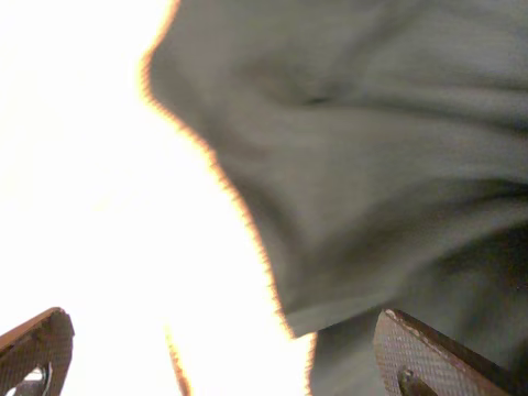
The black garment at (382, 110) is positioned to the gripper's right.
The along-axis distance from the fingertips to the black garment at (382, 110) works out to 11.3 cm.
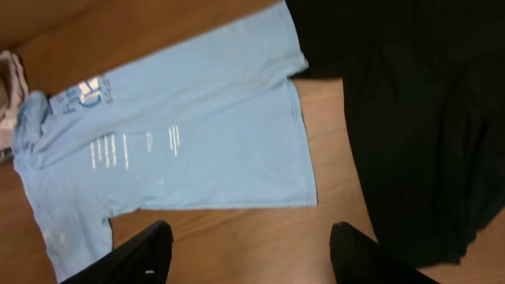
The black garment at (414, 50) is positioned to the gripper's right.
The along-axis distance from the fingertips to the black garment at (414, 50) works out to 34.7 cm.
